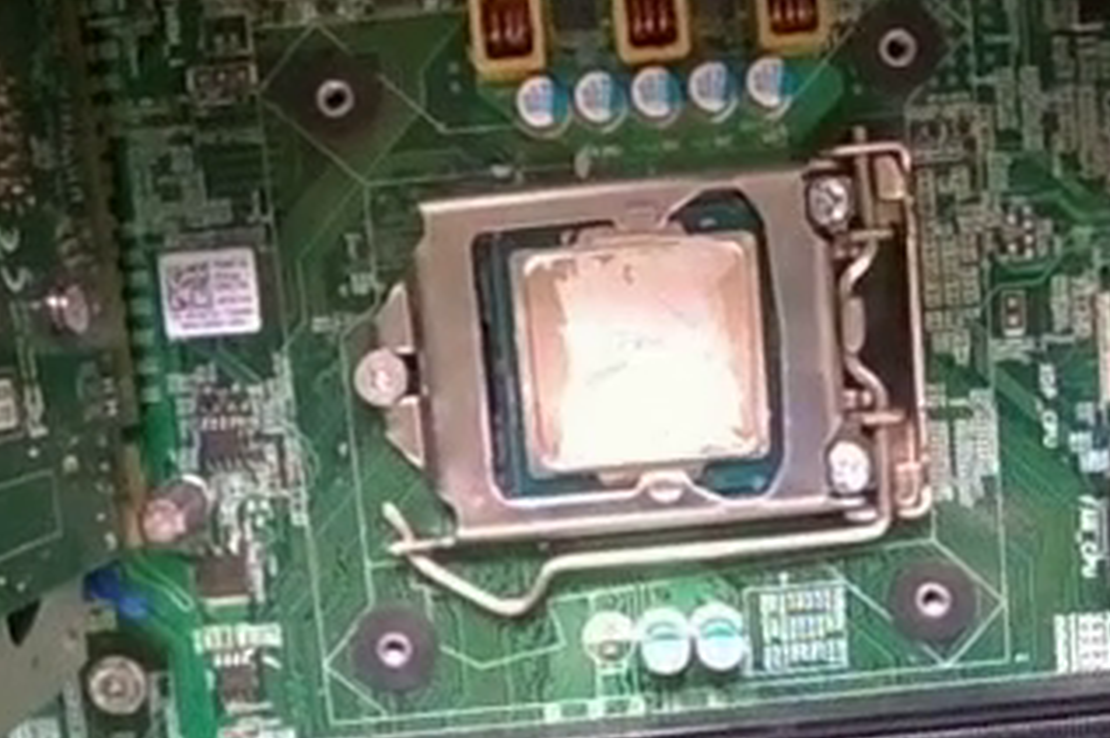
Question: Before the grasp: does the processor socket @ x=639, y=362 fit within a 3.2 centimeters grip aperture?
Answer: No.

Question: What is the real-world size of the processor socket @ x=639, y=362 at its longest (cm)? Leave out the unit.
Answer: 7.3

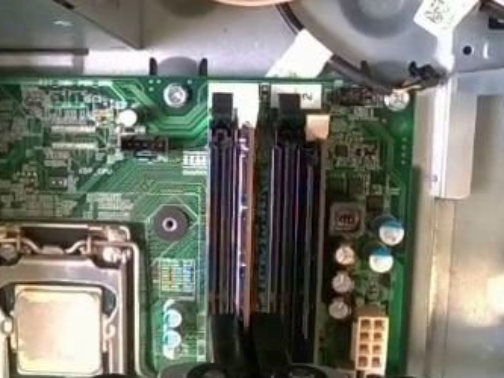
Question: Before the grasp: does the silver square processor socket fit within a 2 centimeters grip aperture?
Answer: No.

